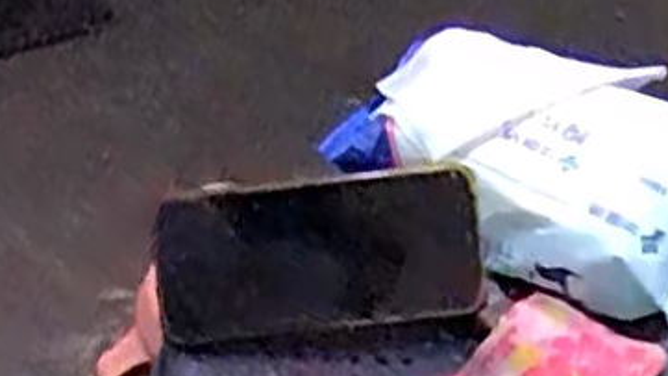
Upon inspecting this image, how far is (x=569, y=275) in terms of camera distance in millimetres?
560

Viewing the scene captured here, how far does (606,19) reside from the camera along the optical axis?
1122 mm

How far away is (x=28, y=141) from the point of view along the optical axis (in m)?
1.642

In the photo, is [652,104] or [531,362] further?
[652,104]

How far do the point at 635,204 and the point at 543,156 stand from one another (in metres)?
0.057

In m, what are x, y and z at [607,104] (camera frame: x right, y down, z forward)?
(0.144, -0.044, 0.610)

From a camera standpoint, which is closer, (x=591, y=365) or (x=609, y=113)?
(x=591, y=365)

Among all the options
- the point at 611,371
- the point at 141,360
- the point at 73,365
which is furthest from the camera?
the point at 73,365

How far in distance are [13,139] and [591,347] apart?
124.9cm

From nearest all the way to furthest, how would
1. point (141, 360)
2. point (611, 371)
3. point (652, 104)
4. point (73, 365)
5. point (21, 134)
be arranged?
point (611, 371)
point (652, 104)
point (141, 360)
point (73, 365)
point (21, 134)

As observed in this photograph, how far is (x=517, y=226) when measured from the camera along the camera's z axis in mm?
569

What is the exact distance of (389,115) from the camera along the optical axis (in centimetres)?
63.1

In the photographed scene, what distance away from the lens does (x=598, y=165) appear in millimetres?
576

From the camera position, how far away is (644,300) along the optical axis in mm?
556

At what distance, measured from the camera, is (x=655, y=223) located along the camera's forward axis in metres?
0.552

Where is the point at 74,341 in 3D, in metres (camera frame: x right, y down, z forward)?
(-0.281, 0.167, 1.264)

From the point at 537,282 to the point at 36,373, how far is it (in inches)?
32.43

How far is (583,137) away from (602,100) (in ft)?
0.120

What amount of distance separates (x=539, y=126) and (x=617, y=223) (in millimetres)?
72

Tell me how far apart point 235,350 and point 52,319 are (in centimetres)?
75.2

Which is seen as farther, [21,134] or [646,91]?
[21,134]

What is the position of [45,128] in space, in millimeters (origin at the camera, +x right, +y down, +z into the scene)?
(-401, -82, 1627)

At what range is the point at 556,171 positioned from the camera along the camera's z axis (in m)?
0.581
